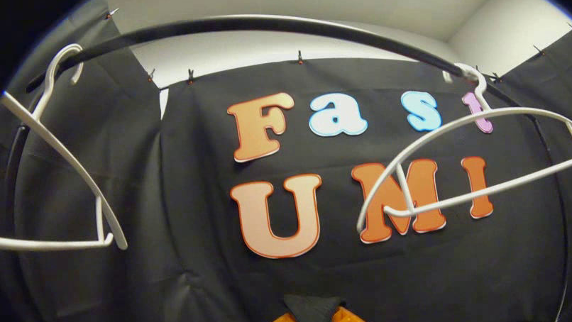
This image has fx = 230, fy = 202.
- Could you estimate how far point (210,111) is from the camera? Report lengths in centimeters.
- around 87.8 cm
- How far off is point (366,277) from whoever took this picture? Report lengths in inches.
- around 23.4 in
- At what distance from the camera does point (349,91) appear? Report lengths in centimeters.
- around 84.9 cm
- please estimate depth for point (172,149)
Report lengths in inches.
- around 33.7 in
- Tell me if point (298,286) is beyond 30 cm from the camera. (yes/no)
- yes
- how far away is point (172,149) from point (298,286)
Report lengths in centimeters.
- around 76.2 cm
